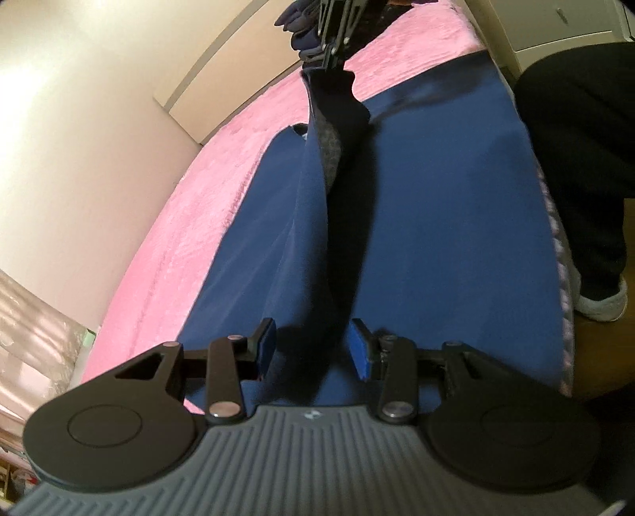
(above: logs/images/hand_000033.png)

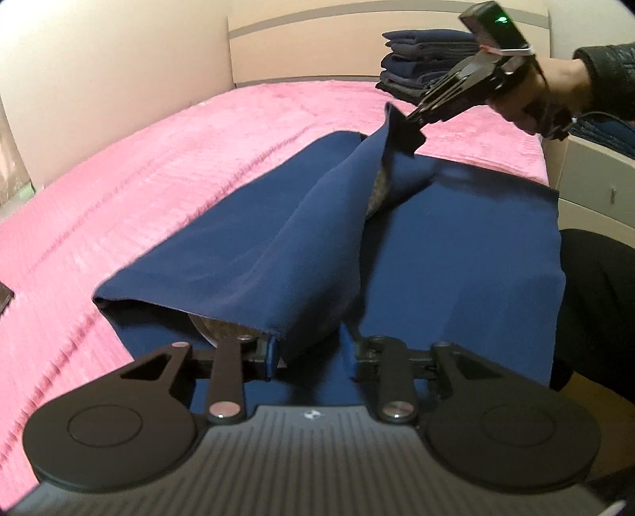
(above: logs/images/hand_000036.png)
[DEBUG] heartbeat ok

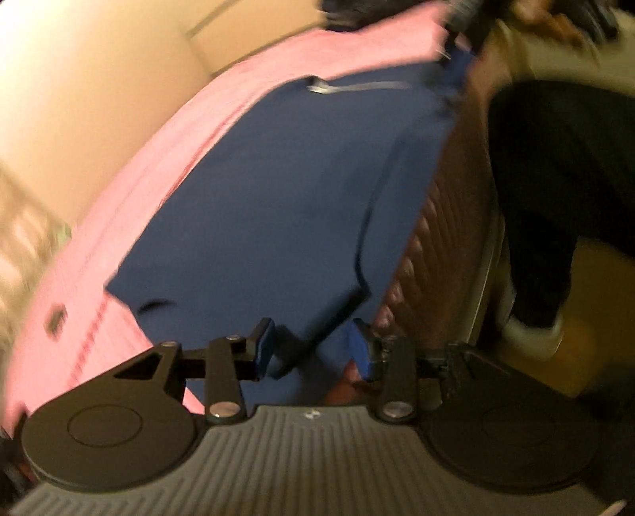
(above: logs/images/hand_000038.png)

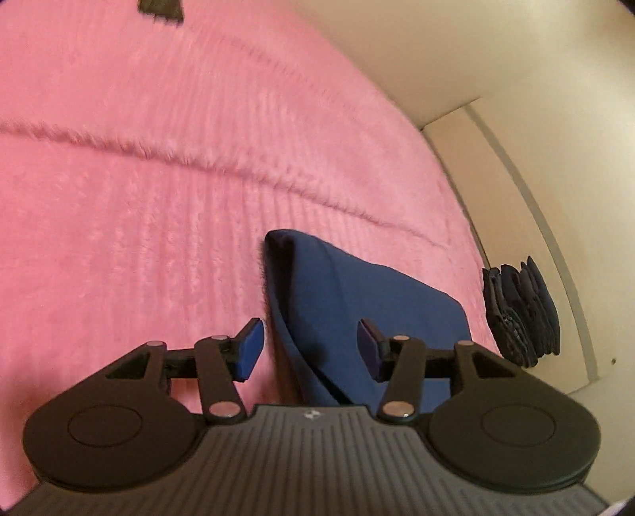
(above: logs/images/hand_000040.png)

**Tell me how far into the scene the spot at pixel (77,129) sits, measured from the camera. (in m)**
Approx. 0.14 metres

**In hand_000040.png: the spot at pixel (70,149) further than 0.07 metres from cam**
Yes

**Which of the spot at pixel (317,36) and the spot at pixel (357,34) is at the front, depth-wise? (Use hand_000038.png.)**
The spot at pixel (357,34)

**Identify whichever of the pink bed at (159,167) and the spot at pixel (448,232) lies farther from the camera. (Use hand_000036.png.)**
The pink bed at (159,167)

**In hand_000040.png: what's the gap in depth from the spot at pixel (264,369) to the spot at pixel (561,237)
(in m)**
Approx. 0.75 metres

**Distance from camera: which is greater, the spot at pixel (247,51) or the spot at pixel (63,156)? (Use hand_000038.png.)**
The spot at pixel (247,51)

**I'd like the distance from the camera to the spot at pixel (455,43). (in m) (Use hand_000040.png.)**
Approx. 1.08 metres

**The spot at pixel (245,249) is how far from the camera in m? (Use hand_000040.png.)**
Approx. 0.23 metres

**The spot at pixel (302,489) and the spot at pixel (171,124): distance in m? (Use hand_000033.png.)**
Approx. 1.90 metres

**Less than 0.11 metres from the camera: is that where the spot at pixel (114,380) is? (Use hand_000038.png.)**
Yes

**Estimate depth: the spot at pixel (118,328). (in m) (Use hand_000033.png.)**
Approx. 0.75 metres

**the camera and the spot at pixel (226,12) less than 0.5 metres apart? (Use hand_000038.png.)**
No

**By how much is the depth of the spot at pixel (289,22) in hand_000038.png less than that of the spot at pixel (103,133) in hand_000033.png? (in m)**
0.16 metres

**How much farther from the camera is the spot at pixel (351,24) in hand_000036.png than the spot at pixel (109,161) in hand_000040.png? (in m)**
0.79 metres

